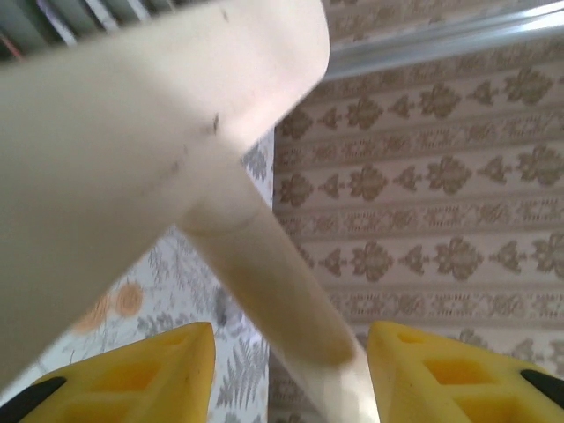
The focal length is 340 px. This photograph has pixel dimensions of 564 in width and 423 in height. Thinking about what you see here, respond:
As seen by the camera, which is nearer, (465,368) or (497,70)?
(465,368)

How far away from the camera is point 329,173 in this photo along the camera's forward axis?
0.649 m

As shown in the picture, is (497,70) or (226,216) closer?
(226,216)

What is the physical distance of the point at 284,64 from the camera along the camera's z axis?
86 millimetres

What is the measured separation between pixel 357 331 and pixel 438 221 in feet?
0.735

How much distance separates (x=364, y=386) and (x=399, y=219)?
1.694 ft

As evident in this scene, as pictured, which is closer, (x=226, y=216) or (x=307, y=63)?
(x=226, y=216)

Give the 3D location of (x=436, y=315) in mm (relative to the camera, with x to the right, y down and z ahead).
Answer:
(234, 159, 526)

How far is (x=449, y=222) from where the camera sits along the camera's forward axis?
554 mm

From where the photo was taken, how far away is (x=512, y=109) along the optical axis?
1.860ft

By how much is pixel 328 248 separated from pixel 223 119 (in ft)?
1.832

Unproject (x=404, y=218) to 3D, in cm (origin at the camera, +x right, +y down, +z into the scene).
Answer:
(20.2, 1.0, 58.1)

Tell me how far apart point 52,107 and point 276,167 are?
0.651m

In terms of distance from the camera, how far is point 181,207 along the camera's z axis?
0.201 feet

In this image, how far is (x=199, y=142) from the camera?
63 mm

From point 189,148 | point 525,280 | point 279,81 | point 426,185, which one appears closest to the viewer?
point 189,148

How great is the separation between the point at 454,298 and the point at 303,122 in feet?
1.388

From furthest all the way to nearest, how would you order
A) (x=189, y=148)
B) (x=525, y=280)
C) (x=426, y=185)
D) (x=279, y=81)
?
(x=426, y=185), (x=525, y=280), (x=279, y=81), (x=189, y=148)

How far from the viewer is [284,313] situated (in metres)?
0.086

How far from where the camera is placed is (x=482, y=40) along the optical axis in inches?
23.96

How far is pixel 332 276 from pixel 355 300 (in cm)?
5.6

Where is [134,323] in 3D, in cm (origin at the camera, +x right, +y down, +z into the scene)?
(-12.5, 9.2, 28.2)

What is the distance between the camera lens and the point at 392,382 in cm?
7.4
